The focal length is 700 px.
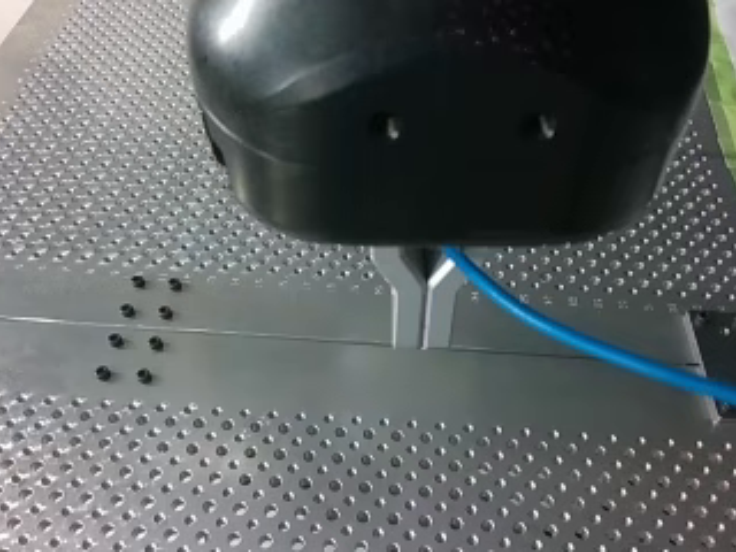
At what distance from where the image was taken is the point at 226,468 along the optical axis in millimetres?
468

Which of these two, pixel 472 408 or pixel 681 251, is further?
pixel 681 251

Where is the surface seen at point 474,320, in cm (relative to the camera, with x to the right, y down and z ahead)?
(8.6, 3.6, 55.7)

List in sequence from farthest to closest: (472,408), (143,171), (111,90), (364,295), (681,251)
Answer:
(111,90) > (143,171) > (681,251) > (364,295) > (472,408)

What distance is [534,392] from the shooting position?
0.513 meters

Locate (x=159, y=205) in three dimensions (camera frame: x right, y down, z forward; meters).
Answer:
(-0.189, -0.064, 0.640)

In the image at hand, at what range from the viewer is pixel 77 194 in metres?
0.647

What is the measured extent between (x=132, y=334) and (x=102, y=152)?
233 mm

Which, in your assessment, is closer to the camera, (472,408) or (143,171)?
(472,408)

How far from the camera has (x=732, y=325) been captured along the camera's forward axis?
55.4 centimetres

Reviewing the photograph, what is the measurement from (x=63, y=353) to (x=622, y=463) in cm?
41.3

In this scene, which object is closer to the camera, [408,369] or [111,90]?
[408,369]

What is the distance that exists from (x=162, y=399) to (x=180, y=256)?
142mm

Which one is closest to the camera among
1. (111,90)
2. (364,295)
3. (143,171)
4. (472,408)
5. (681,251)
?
(472,408)

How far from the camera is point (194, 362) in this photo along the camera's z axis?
525 mm

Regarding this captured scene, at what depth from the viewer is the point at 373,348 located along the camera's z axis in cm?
53.7

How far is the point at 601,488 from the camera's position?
1.522 ft

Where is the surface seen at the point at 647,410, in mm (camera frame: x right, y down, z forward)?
(203, 98, 505)

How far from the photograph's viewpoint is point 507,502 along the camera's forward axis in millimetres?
456

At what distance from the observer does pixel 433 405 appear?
19.82 inches

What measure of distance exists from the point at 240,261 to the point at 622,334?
318mm

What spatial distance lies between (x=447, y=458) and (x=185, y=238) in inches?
11.78

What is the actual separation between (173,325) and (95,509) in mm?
152
